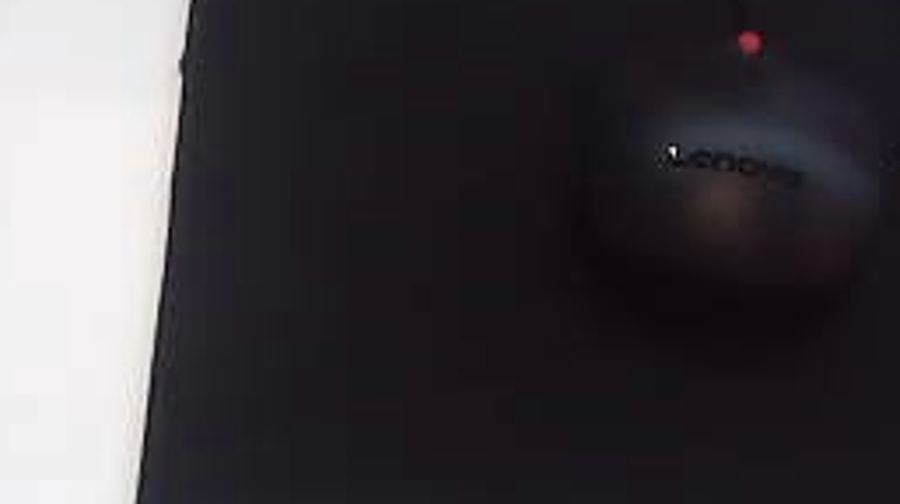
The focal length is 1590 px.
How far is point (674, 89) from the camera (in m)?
0.337
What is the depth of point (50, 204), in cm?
35.2
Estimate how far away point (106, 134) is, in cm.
37.5
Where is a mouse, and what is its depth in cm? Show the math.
Pixel: (730, 159)
Endpoints: (586, 169), (880, 169)
Size in pixels = 880 - 586 = 294 px
True size ~ 5.8 cm
Distance from the camera = focal length * true size / size in pixels = 1590 * 5.8 / 294 = 31.4 cm
